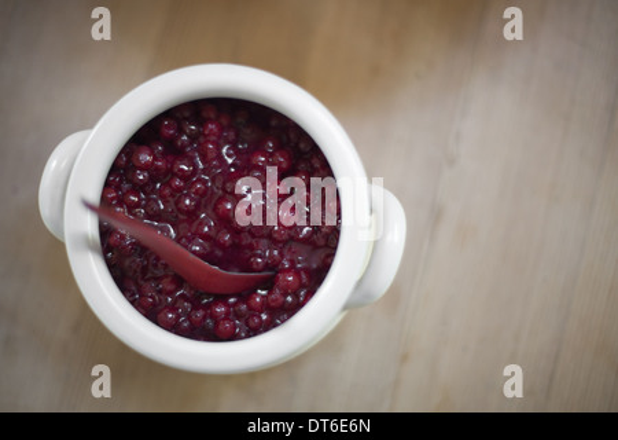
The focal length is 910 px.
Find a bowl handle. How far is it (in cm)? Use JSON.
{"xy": [381, 248], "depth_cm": 37.5}
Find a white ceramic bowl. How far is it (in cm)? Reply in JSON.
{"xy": [346, 268], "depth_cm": 34.3}
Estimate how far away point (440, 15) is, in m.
0.475
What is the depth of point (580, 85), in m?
0.487
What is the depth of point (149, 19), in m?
0.467
